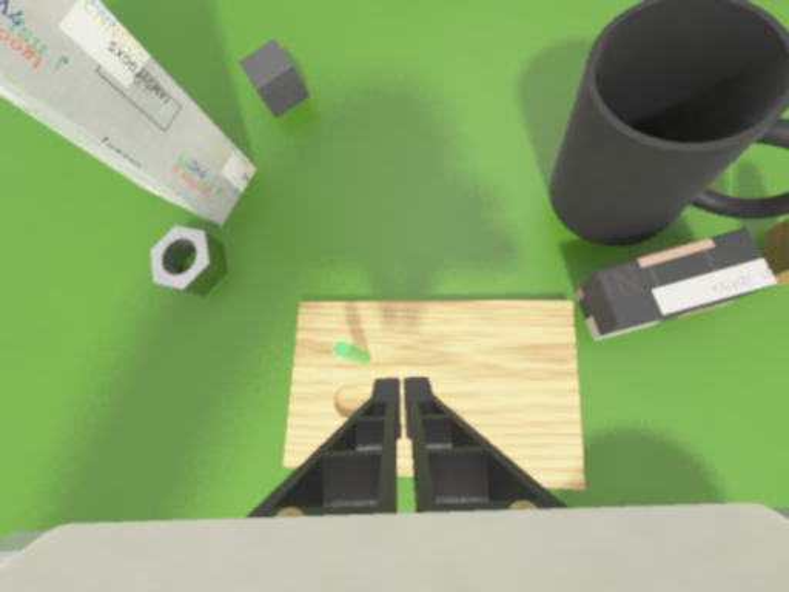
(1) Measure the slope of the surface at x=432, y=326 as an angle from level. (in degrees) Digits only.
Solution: 0
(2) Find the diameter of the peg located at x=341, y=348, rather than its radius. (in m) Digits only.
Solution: 0.008
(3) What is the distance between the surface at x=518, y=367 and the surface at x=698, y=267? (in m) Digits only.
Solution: 0.090
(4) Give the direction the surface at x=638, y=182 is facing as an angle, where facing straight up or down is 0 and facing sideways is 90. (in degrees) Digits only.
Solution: 90
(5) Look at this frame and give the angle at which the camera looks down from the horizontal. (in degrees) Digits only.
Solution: 71
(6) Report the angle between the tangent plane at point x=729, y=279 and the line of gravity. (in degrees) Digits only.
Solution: 90
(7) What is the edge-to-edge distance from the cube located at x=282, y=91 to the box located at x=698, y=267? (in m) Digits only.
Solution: 0.224
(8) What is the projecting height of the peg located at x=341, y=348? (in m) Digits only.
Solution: 0.040
